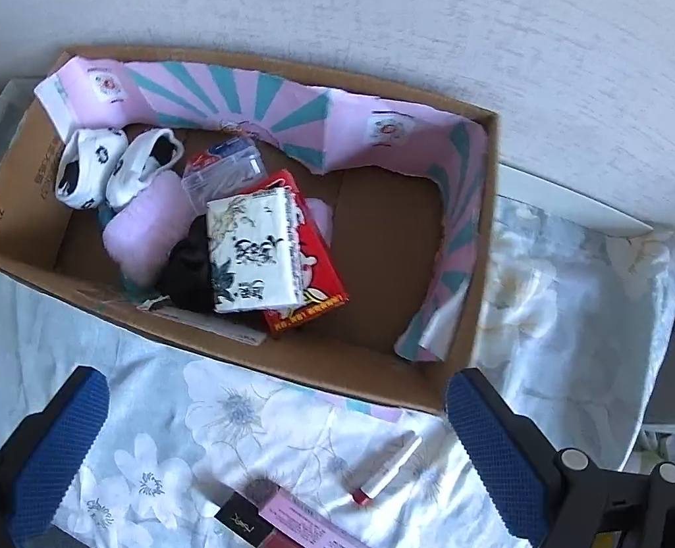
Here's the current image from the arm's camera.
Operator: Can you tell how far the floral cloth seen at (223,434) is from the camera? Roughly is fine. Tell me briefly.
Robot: Roughly 269 mm from the viewpoint.
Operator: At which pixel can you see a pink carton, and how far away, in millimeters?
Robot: (335,539), 250 mm
